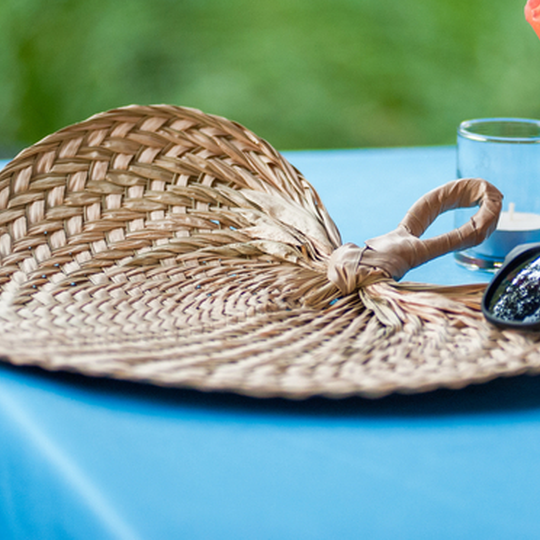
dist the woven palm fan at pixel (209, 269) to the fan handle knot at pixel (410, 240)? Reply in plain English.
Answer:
I'd say 9.4 centimeters.
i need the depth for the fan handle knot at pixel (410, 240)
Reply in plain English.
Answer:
79.5 centimeters, roughly.
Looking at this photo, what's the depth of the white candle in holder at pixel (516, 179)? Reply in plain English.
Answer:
It's roughly 90.4 centimeters from the lens.
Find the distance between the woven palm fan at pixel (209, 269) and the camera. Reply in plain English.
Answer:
Around 80.8 centimeters.
